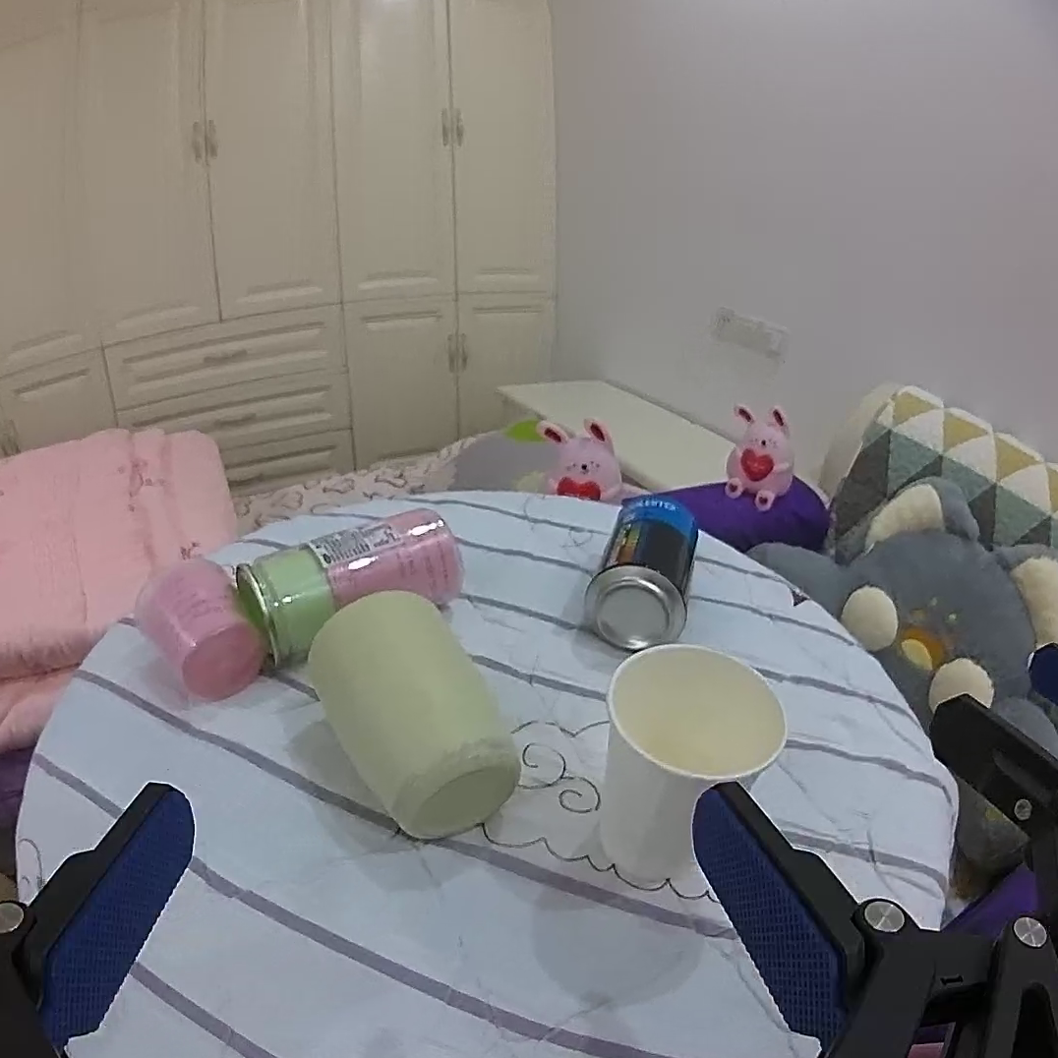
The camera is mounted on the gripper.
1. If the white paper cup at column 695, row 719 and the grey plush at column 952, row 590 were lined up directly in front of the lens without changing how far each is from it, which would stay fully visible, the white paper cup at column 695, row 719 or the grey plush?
the white paper cup
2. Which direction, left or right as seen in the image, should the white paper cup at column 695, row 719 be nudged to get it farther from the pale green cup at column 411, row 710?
right
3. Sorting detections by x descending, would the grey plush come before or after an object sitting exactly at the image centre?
before
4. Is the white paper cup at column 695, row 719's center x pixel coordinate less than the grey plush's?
yes
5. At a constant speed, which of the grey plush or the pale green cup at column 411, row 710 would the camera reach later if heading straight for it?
the grey plush
